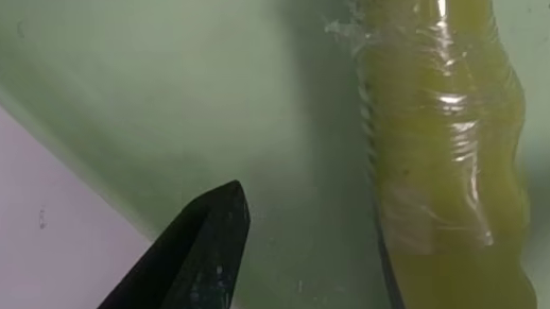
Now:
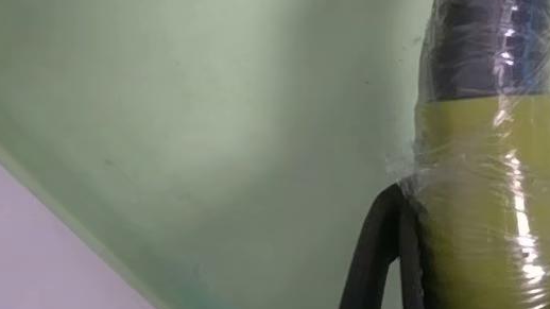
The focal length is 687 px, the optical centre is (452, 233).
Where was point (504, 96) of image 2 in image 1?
moved
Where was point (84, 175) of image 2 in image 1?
out of view
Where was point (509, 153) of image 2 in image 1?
moved
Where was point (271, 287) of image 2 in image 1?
[126, 57]
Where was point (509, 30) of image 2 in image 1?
moved
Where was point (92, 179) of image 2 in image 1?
out of view
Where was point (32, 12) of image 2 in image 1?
out of view
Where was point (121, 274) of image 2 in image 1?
out of view
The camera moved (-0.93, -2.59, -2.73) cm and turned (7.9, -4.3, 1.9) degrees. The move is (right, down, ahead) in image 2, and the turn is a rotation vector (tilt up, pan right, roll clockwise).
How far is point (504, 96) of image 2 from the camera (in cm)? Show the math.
In image 1: it moved, so can't triangulate
Depth ≈ 10.6 cm
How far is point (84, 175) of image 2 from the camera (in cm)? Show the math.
In image 1: out of view, so can't triangulate
Depth ≈ 15.5 cm
